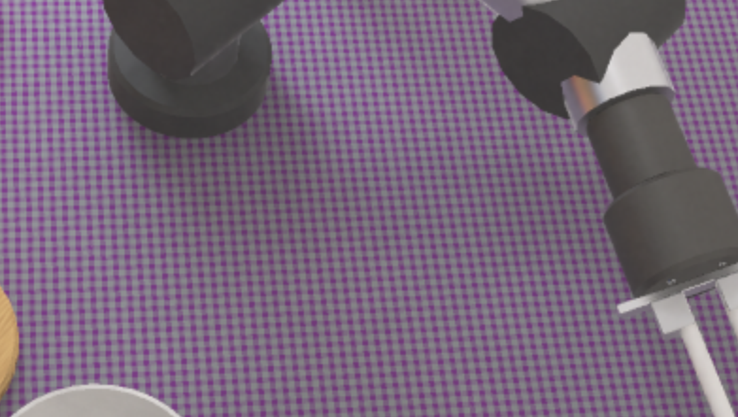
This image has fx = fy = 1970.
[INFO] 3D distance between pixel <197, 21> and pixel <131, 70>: 0.1 metres
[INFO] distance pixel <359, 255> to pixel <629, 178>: 0.2 metres
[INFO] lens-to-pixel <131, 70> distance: 1.4 metres
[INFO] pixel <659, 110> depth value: 1.3 metres
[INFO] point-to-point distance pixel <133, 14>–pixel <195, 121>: 0.1 metres
